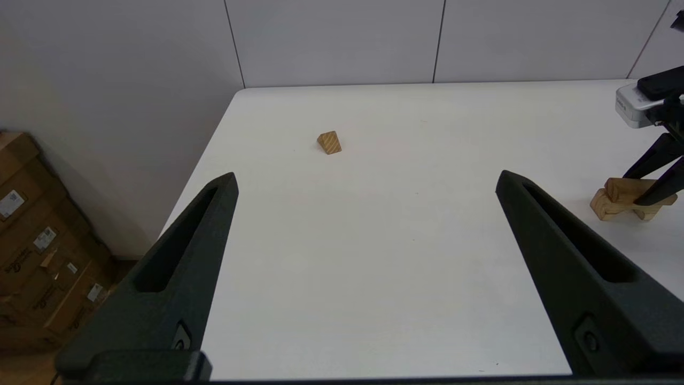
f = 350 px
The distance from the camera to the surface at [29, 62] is 27.9 in.
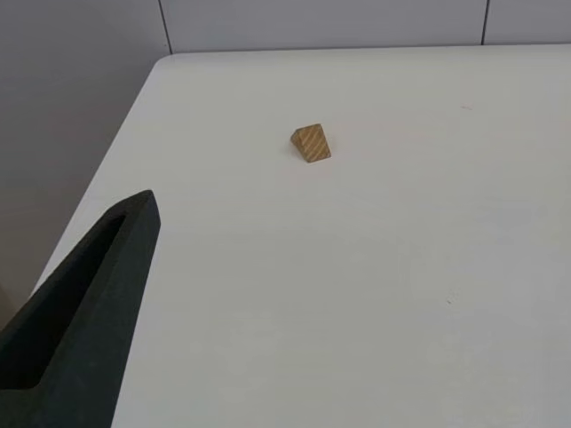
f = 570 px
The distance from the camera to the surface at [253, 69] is 27.5 in.
